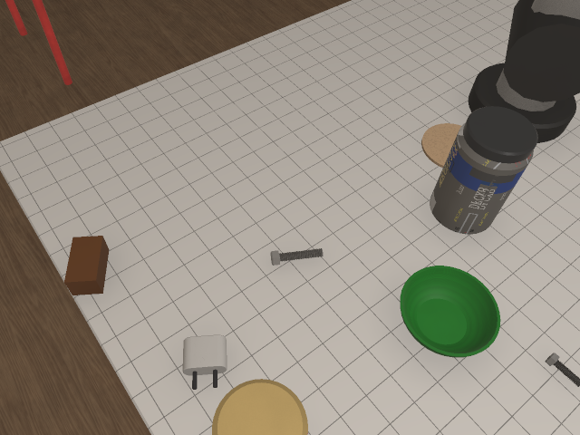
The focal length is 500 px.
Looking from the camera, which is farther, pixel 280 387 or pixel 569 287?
pixel 569 287

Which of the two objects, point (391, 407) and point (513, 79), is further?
point (513, 79)

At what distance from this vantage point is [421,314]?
0.526 m

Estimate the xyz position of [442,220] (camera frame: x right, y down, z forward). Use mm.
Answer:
(180, 4, 591)

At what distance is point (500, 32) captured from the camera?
0.855 meters

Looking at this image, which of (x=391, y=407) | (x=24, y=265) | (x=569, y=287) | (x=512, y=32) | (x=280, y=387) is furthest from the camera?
(x=24, y=265)

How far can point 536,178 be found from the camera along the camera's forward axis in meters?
0.655

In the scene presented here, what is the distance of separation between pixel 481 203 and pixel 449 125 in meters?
0.197

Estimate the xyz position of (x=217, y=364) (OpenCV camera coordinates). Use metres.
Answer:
(-0.067, 0.137, 0.466)

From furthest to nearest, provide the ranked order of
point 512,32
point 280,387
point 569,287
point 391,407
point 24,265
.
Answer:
point 24,265 → point 512,32 → point 569,287 → point 391,407 → point 280,387

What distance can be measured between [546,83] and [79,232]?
59.2 centimetres

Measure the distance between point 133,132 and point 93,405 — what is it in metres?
0.760

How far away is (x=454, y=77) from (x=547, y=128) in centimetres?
17.0

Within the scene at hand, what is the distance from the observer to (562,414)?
474 mm

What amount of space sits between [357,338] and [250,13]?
191.4 centimetres

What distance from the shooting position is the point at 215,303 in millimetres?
528

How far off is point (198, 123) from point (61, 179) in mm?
191

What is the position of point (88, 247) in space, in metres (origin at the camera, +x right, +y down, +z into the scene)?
(-0.213, 0.032, 0.529)

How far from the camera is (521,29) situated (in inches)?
23.79

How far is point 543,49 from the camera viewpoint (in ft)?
1.950

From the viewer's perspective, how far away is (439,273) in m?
0.532

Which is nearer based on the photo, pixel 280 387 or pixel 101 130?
pixel 280 387

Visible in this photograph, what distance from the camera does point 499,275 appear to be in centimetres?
56.3
